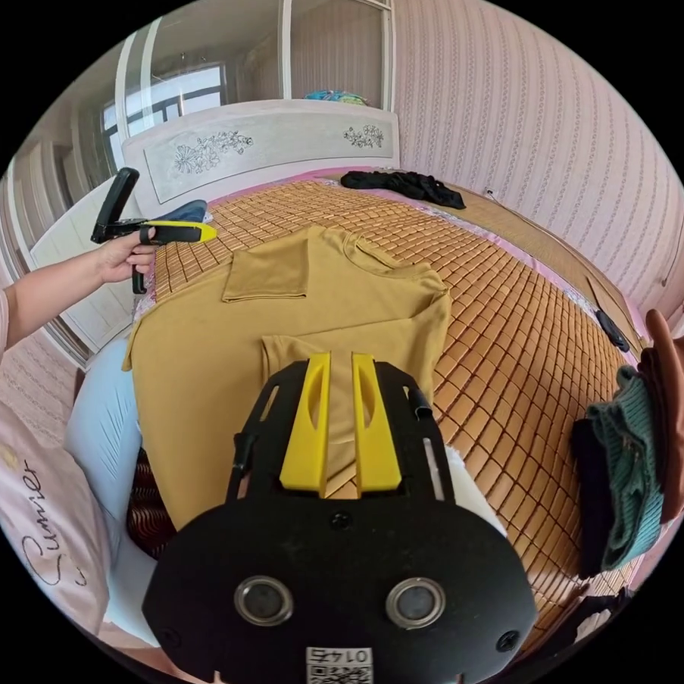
1. How much farther off is pixel (457,424) than pixel (319,533)? [meters]
0.175
2. What distance separates pixel (506,235) from the camera? [meters]
0.646
3. Which one is closer up, pixel (400,164) or pixel (346,379)?
pixel (346,379)
4. What depth would a depth sensor at the camera report for pixel (392,260)? [meters]
0.435
5. So how far away from us is pixel (494,262) in this picture? [meters]
0.472
